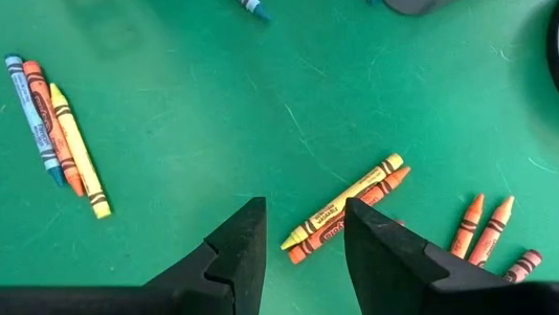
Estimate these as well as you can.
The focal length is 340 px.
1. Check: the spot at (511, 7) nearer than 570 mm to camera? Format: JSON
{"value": true}
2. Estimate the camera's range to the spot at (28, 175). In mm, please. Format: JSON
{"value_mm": 217}
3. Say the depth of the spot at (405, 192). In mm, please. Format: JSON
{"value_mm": 216}
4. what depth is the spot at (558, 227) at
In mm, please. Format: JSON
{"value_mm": 214}
